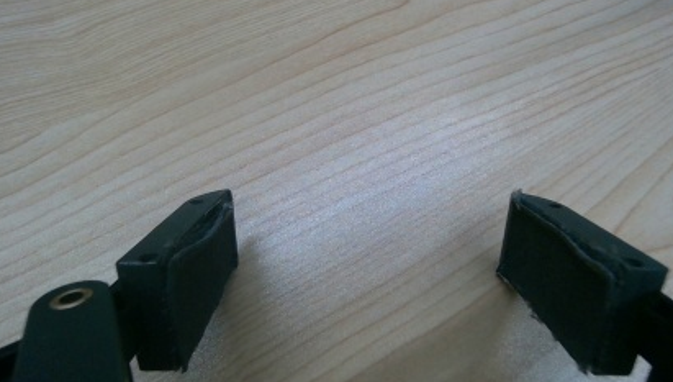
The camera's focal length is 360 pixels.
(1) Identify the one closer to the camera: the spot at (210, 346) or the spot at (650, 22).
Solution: spot at (210, 346)
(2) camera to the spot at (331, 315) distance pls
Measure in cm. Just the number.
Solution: 10.1
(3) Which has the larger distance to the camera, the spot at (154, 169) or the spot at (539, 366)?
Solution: spot at (154, 169)
